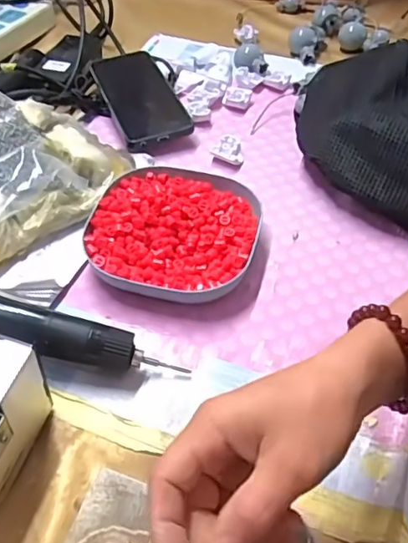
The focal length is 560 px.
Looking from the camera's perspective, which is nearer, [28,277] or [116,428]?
[116,428]

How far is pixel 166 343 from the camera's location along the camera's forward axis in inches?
17.09

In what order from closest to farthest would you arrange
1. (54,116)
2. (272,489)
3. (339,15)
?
(272,489)
(54,116)
(339,15)

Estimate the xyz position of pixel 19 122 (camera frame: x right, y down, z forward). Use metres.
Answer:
(-0.177, -0.143, 0.517)

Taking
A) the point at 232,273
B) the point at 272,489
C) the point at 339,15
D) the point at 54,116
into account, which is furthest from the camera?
the point at 339,15

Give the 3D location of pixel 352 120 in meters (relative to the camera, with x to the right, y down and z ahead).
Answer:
(0.138, -0.141, 0.519)

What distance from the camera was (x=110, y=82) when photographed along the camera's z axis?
0.632m

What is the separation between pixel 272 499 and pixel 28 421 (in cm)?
19.0

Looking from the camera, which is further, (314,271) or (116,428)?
(314,271)

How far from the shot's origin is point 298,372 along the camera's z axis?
27.4 cm

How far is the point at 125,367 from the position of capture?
402mm

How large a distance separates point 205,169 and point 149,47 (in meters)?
0.296

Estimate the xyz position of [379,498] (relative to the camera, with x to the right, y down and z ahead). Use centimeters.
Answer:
(10.7, 13.8, 35.9)

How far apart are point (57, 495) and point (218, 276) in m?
0.192

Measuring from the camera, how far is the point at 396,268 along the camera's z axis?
0.486 meters

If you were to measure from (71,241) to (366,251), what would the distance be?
0.260 metres

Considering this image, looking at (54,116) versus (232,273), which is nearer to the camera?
(232,273)

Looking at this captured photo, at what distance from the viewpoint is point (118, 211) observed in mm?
481

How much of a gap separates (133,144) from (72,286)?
0.189 m

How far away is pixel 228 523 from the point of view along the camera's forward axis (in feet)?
0.810

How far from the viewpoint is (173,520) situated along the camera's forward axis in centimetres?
25.4

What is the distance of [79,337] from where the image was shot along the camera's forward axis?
1.291ft

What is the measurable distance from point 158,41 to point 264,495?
68.8cm
